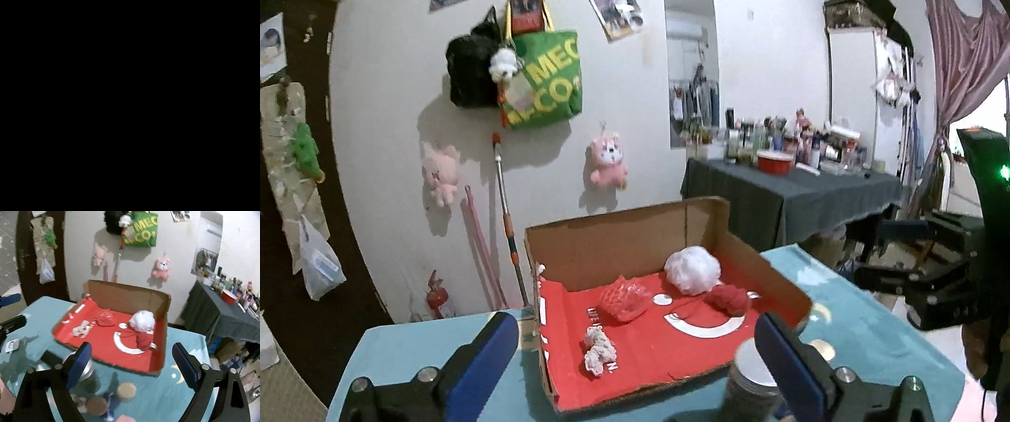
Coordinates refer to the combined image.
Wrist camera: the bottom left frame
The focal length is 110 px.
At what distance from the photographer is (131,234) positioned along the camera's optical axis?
32.11 inches

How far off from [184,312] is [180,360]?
1.336 meters

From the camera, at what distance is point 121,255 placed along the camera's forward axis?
1130 millimetres

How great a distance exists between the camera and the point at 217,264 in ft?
2.784

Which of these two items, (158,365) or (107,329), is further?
(107,329)

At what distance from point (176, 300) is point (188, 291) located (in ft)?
0.639

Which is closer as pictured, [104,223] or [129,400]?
[129,400]

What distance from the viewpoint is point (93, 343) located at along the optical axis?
0.351 meters

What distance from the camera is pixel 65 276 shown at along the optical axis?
1468 mm

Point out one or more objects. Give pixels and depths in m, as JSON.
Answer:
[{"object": "teal tabletop", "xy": [150, 401], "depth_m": 0.218}, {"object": "red yarn ball", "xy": [144, 341], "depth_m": 0.343}]

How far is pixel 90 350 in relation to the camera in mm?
105

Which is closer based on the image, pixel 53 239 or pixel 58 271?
pixel 53 239

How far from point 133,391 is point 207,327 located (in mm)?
737

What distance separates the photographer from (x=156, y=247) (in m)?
0.980

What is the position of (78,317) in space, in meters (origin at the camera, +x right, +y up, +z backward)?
(-0.206, -0.004, -0.412)

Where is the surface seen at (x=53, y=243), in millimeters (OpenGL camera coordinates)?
(-964, 898, -906)

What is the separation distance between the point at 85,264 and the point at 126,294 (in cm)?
121.2

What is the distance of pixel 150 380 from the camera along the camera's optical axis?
0.890ft
